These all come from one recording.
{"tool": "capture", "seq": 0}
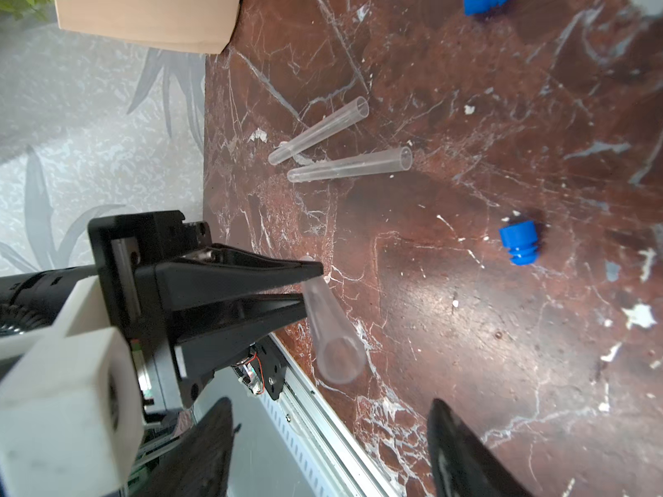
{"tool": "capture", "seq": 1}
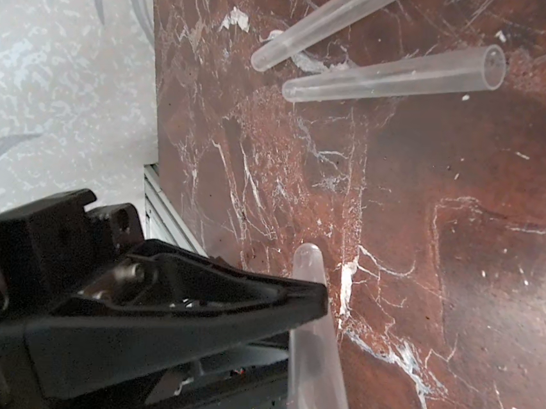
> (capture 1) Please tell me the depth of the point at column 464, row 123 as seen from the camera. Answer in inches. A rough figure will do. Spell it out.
seven inches
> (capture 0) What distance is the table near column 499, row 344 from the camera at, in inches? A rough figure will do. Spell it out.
seven inches
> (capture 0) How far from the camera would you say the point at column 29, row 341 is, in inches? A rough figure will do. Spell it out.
three inches
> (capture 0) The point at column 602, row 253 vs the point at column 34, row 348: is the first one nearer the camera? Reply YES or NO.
NO
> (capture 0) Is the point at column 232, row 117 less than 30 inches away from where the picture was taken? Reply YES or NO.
YES
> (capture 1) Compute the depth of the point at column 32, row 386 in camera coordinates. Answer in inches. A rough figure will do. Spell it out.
five inches
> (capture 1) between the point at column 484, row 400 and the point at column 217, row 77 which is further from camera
the point at column 217, row 77
